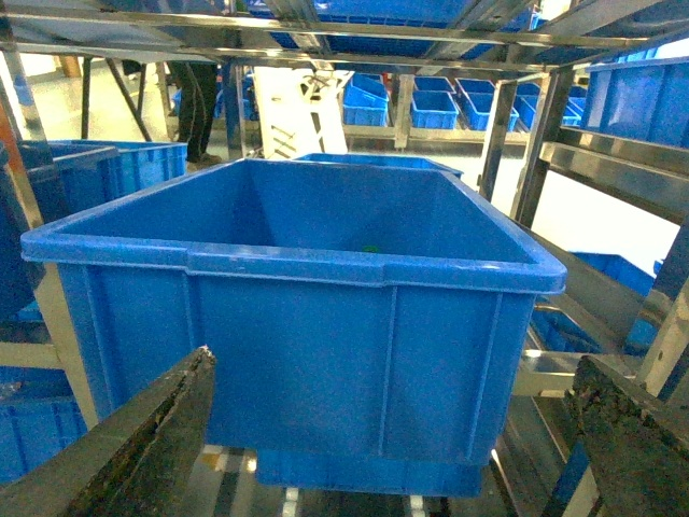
Of point (183, 331) and point (187, 49), the one nearer the lens is point (183, 331).
Of point (291, 257) and point (180, 197), the one with the larger depth is point (180, 197).
The camera is separated from point (623, 331) by 573 millimetres.
In the real scene, point (501, 344) and point (183, 331) are separated by 217 millimetres, point to point.
Of point (22, 432) and point (501, 344), the more remote from the camera is point (22, 432).
